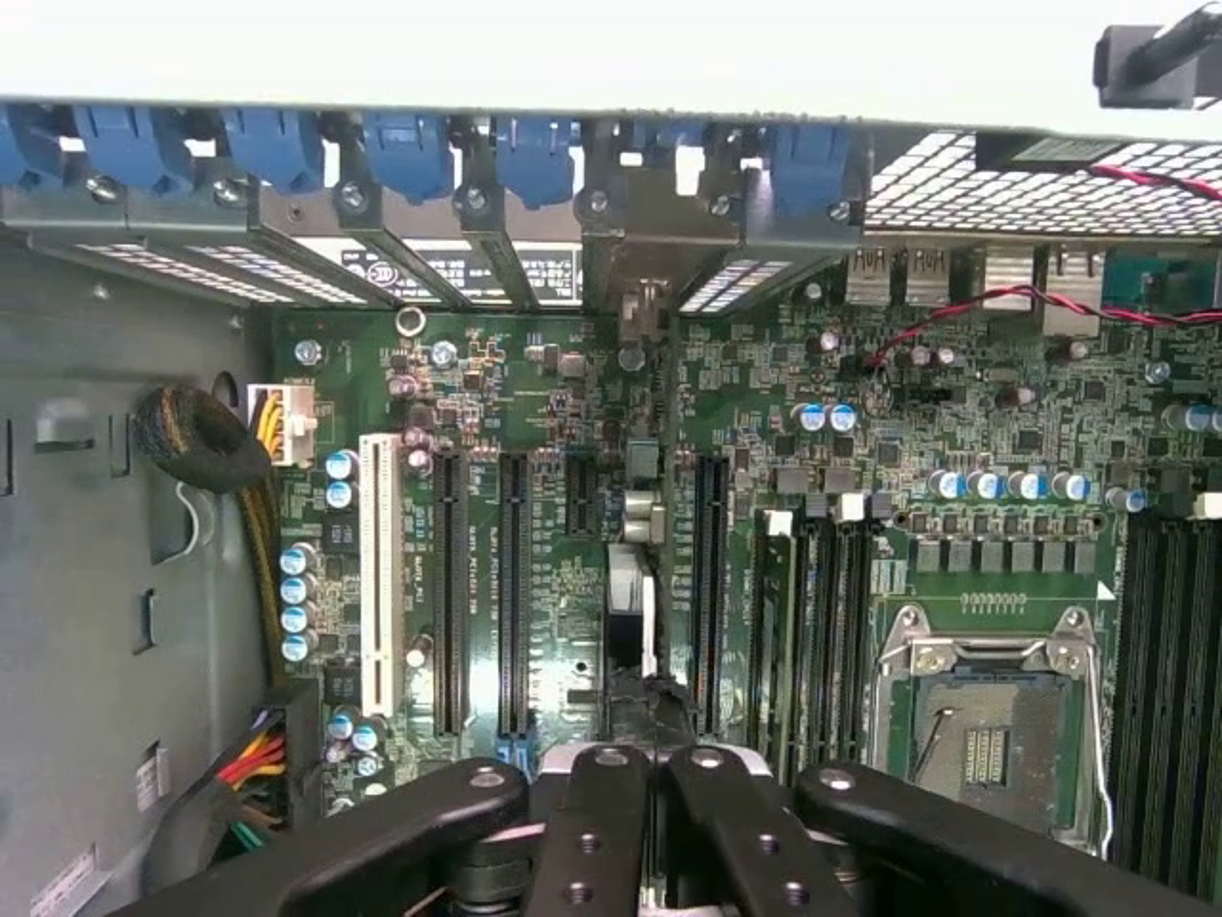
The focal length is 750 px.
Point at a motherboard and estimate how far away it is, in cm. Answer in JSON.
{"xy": [829, 514], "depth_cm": 23.1}
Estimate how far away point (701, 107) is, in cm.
8.4
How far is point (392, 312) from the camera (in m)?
0.232
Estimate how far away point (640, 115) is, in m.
0.086
